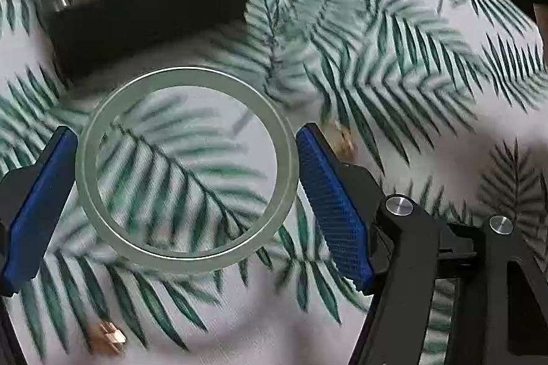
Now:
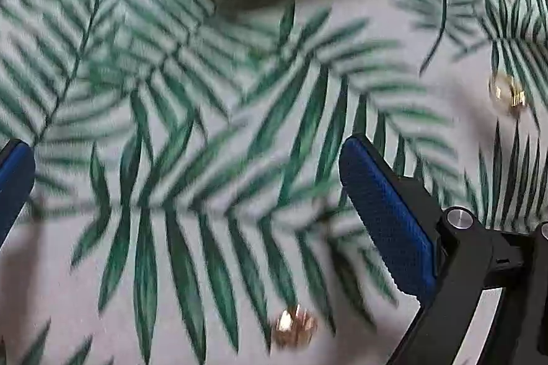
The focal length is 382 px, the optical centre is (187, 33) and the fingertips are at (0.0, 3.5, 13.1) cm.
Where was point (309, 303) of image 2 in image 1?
[119, 318]
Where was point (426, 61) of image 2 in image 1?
[241, 123]
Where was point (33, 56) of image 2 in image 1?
out of view
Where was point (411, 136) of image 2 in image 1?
[214, 189]
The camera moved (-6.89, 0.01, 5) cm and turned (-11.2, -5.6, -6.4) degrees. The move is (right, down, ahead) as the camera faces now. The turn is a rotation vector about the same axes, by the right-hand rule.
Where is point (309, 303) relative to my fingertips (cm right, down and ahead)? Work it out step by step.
Same point in image 1: (119, 318)
Lens distortion: too large to triangulate
Estimated depth ≈ 10.2 cm
Right of the camera ≈ 4.2 cm
Down from the camera ≈ 9.3 cm
From the fingertips = (right, down, depth) - fingertips = (4.2, 9.3, 10.2) - (0.0, 3.5, 13.1) = (4.2, 5.8, -2.9) cm
Between the fingers? no
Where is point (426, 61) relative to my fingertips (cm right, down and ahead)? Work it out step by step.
Same point in image 1: (241, 123)
Lens distortion: too large to triangulate
Estimated depth ≈ 15.6 cm
Right of the camera ≈ 11.4 cm
Down from the camera ≈ 1.3 cm
From the fingertips = (right, down, depth) - fingertips = (11.4, 1.3, 15.6) - (0.0, 3.5, 13.1) = (11.4, -2.2, 2.5) cm
Between the fingers? no
